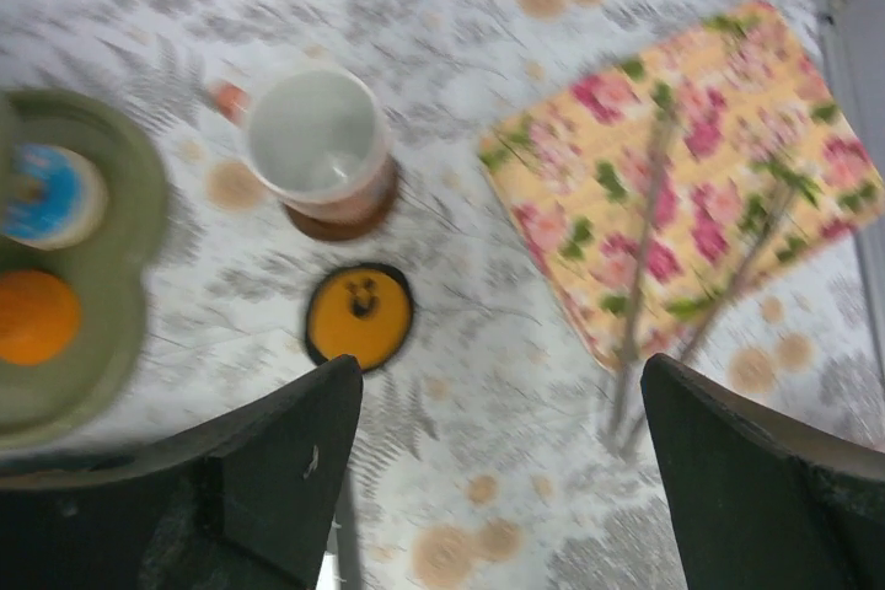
Operator: Which direction, right or left, would a robot push the smiley coaster at <359, 307> to get it to the flowered tray at <765, 135>?
Robot: right
Operator: Say whether the smiley coaster at <359, 307> appears up or down from the flowered tray at <765, 135> in the image.
Robot: down
